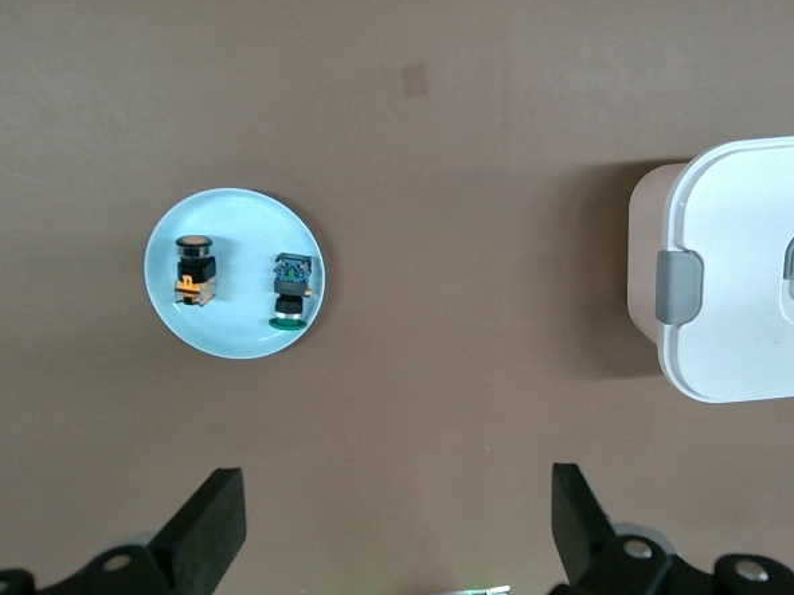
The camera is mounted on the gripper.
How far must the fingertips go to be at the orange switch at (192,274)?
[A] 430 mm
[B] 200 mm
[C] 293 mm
[A] 430 mm
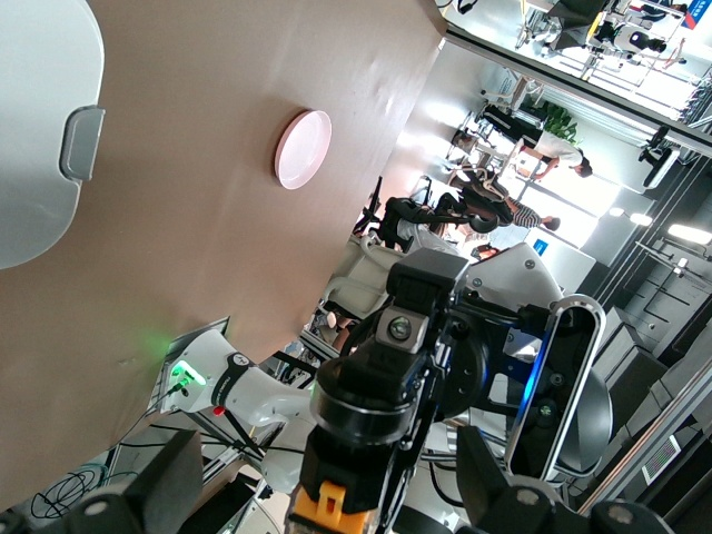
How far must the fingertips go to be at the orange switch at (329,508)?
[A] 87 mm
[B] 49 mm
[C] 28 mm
[B] 49 mm
